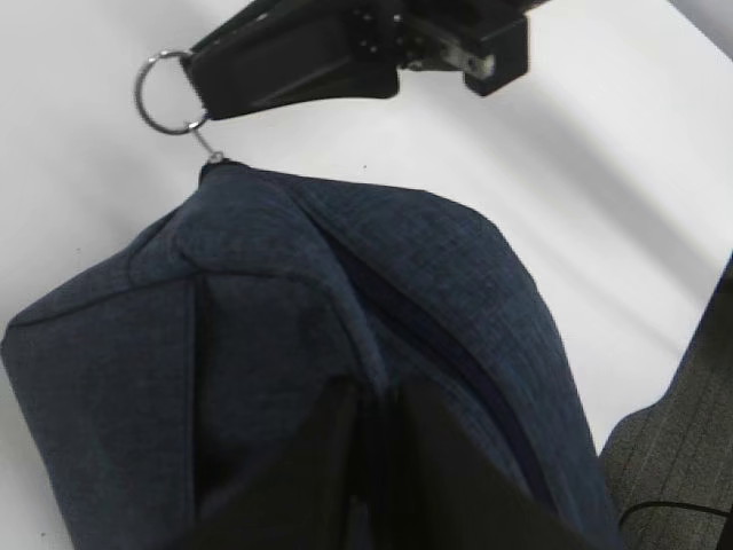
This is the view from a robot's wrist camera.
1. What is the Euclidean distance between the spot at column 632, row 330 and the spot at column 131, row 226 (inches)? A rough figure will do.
Roughly 15 inches.
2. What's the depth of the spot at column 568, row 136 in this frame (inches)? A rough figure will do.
Roughly 20 inches.
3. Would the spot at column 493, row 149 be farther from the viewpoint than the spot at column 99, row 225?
Yes.
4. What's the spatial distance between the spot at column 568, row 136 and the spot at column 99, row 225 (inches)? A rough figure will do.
Roughly 15 inches.
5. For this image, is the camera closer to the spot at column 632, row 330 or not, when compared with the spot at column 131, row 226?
No.
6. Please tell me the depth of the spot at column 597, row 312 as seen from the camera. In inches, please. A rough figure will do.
Roughly 18 inches.
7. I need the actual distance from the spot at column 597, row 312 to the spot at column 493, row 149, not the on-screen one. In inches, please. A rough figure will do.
Roughly 6 inches.
